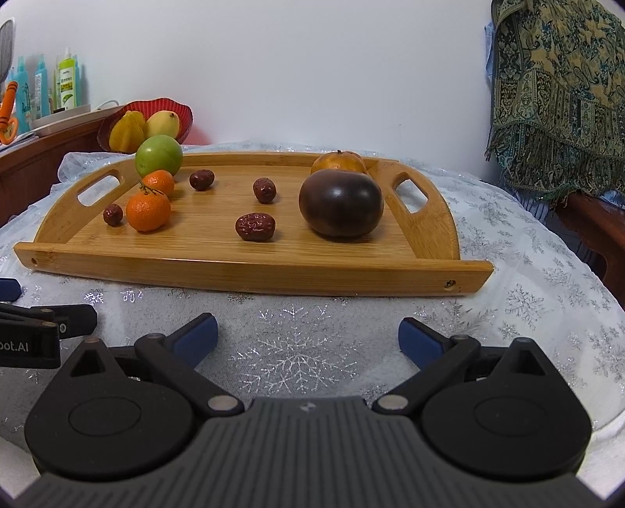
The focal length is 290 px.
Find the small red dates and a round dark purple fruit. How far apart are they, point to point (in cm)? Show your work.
Small red dates: pixel (255, 227), depth ≈ 20.3 cm
Round dark purple fruit: pixel (341, 203), depth ≈ 19.6 cm
Difference across the image ≈ 6.2 cm
Depth difference = 20.3 - 19.6 = 0.7 cm
Straight-line distance = sqrt(difference across the image^2 + depth difference^2) = sqrt(6.2^2 + 0.7^2) = 6.2 cm
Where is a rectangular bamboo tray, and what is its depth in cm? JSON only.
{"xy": [242, 270], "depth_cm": 16.2}
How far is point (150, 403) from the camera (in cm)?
5.1
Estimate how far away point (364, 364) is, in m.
0.140
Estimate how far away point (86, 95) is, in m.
0.596
